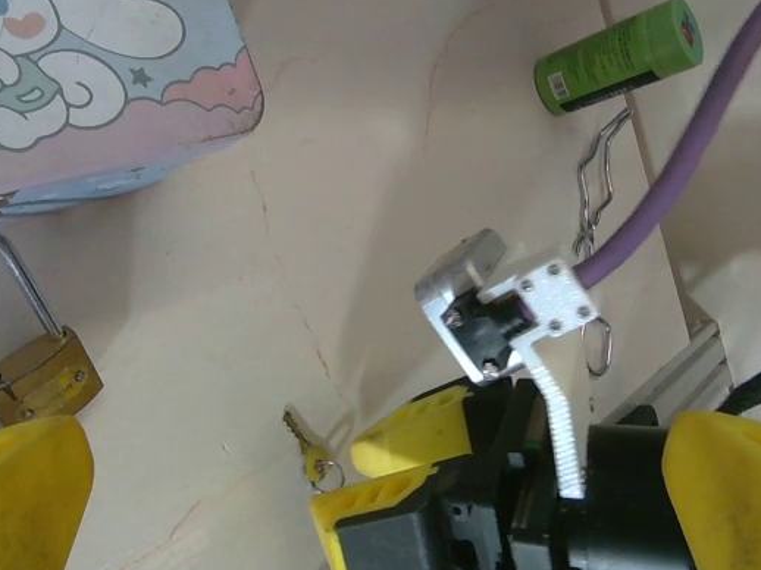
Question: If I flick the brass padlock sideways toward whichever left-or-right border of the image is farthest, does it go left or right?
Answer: right

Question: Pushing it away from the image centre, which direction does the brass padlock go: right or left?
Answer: left

